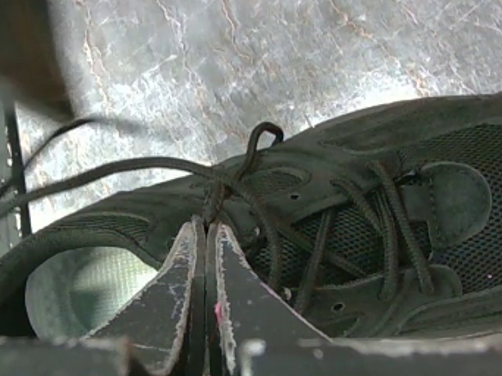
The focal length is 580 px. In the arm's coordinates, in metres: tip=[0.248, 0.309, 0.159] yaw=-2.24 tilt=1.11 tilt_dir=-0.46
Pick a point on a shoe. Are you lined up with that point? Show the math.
Shoe: at (485, 213)
Where the gripper would land if lowered straight down: (265, 247)
Offset right in the picture ≈ 0.070 m
Offset up in the picture ≈ 0.010 m
Picture right, in the arm's axes = (cos(yaw), sin(yaw)) = (cos(-2.24), sin(-2.24)) = (-0.620, -0.784)
Picture up, in the arm's axes = (-sin(yaw), cos(yaw)) = (0.784, -0.620)
Move = offset right × picture right + offset up × picture up = 0.070 × (-0.620, -0.784) + 0.010 × (0.784, -0.620) = (-0.036, -0.061) m
Goal = tip + move = (0.248, 0.309) + (-0.036, -0.061) = (0.212, 0.248) m
Distance to move = √((-0.036)² + (-0.061)²) = 0.071 m
Lined up (within 0.02 m)? 0.071 ≥ 0.02, so no
